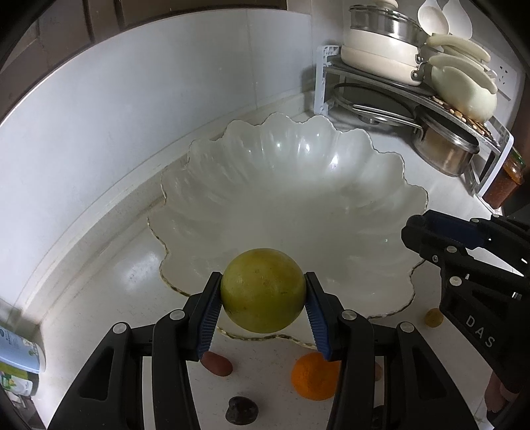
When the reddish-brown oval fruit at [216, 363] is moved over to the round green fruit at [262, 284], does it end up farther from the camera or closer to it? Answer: Closer.
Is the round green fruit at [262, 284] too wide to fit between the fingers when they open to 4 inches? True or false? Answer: False.
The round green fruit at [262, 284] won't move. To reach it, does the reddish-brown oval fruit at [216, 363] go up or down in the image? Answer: Up.
